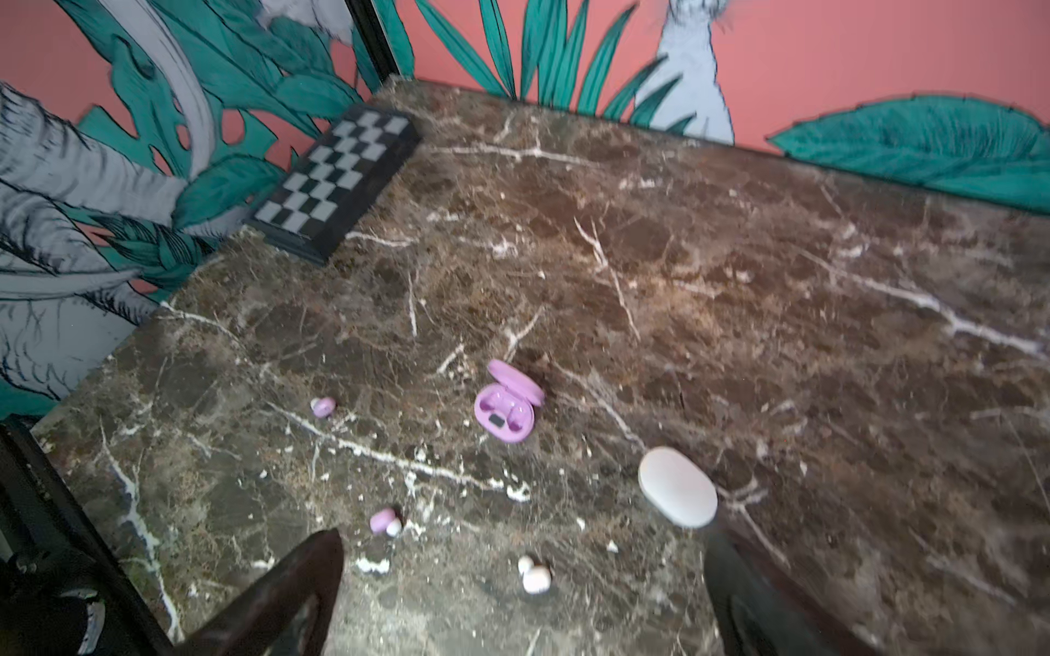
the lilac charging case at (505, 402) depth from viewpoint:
13.5 inches
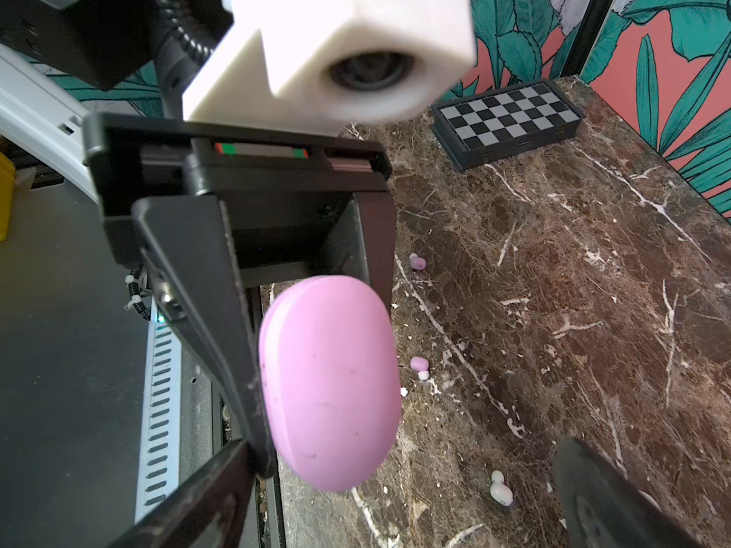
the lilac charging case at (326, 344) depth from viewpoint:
3.6 inches
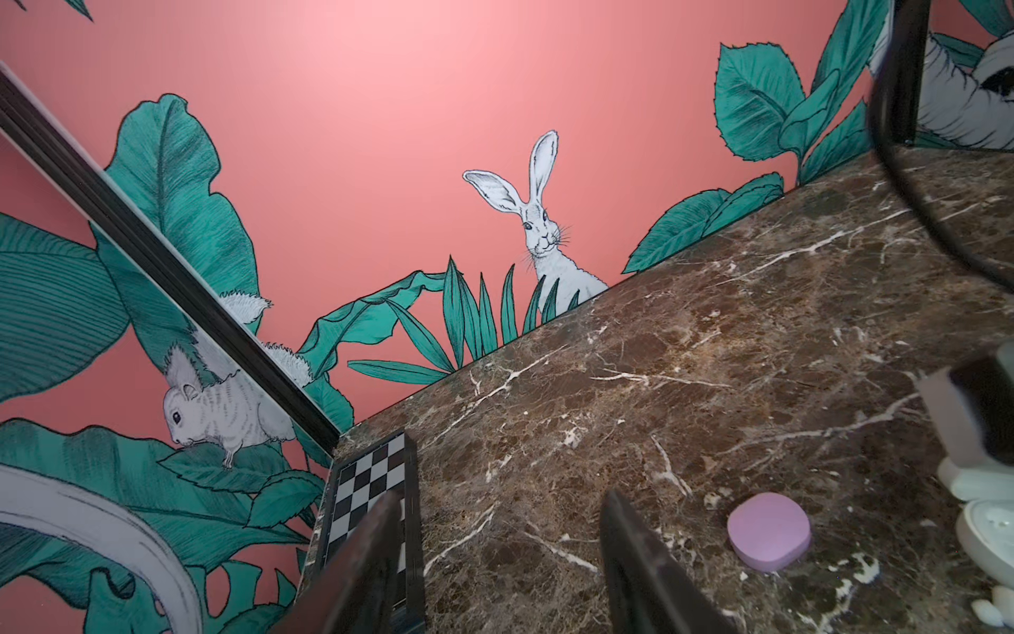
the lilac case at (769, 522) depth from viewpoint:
11.1 inches
